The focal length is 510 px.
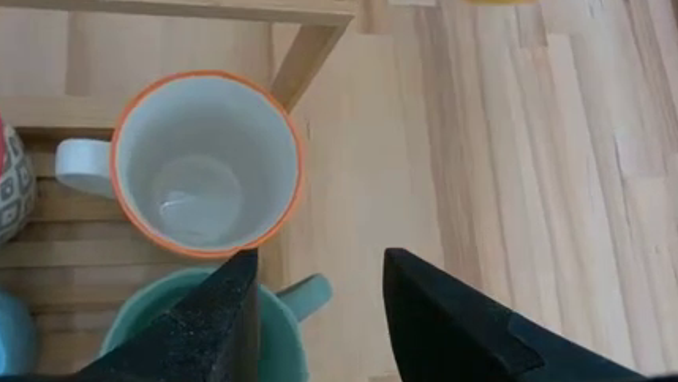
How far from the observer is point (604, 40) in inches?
18.18

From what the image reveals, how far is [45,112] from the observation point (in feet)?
0.914

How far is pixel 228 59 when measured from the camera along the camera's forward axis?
13.79 inches

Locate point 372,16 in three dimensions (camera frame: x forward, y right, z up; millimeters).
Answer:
(394, 24, 133)

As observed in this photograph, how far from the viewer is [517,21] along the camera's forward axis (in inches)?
17.19

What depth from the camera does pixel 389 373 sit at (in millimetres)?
346

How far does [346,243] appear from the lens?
35.3cm

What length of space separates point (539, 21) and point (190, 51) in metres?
0.289

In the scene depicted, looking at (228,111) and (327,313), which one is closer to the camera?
(228,111)

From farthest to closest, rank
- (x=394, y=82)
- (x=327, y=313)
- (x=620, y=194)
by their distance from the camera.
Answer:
(x=620, y=194) > (x=394, y=82) > (x=327, y=313)

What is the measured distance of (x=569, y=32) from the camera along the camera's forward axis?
45.2cm

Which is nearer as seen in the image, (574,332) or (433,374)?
(433,374)

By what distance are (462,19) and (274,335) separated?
29.7 cm

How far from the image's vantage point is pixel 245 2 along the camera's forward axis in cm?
18.1

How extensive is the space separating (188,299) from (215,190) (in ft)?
0.815

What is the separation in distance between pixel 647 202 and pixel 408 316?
16.49 inches

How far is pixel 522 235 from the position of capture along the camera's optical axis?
39.9 centimetres

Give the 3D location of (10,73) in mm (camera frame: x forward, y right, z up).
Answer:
(301, -208, 75)

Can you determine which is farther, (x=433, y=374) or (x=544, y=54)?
(x=544, y=54)

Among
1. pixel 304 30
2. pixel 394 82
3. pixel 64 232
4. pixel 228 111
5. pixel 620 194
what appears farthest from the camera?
pixel 620 194

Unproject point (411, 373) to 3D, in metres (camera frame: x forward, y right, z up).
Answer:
(0.093, 0.013, -0.032)

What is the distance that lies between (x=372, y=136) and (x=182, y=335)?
0.317 metres

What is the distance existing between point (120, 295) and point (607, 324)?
34.9cm
